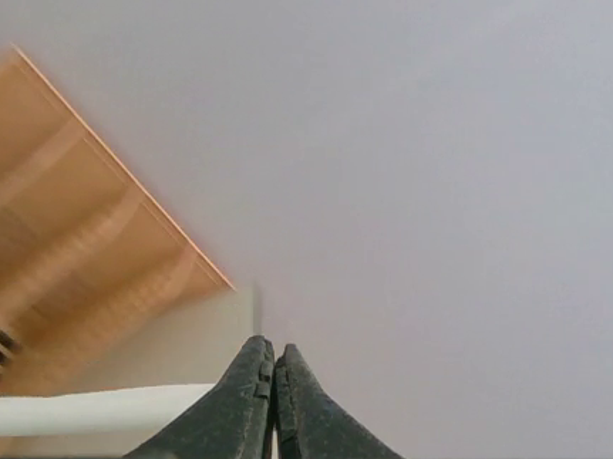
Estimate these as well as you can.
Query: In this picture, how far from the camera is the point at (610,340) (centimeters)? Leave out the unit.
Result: 67.0
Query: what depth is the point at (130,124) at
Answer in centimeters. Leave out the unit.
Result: 58.1
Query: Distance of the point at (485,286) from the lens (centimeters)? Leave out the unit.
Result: 64.7
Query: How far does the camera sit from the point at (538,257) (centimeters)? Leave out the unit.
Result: 62.5
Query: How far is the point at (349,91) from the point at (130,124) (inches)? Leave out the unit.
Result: 8.1
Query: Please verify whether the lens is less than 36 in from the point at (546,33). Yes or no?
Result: Yes
